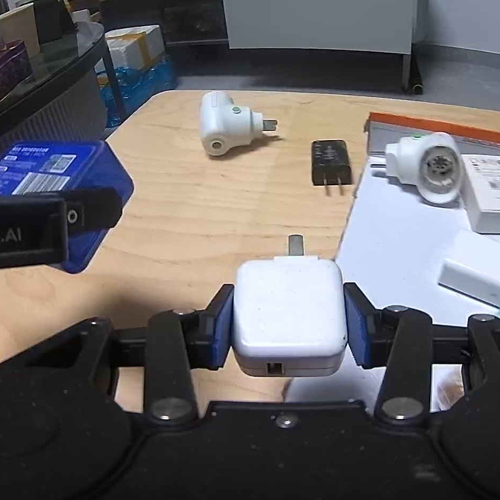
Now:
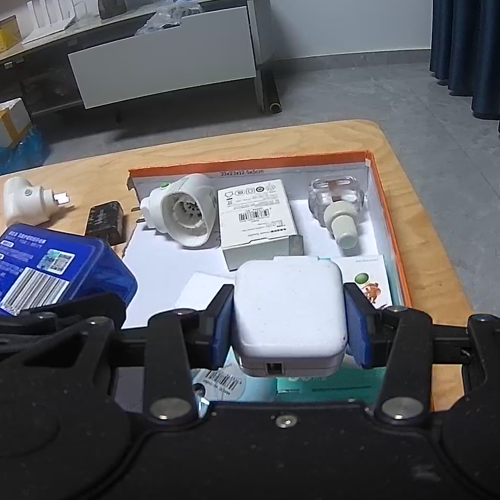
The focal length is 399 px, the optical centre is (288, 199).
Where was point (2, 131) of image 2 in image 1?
[136, 54]
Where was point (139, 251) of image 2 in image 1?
[373, 196]
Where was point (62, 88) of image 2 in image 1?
[203, 23]
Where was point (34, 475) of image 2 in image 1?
on the gripper
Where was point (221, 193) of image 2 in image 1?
[465, 157]
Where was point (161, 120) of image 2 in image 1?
[300, 76]
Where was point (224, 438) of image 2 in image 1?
on the gripper
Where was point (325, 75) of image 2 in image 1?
[466, 68]
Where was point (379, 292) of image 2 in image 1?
out of view
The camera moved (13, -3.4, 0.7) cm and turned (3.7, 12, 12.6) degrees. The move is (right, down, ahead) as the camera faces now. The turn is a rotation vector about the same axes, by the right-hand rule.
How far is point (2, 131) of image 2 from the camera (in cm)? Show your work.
In image 1: (136, 54)
Lens distortion: too large to triangulate
Estimated depth ≈ 105.9 cm
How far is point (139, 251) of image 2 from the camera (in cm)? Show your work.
In image 1: (373, 196)
Lens distortion: too large to triangulate
Estimated depth ≈ 32.5 cm
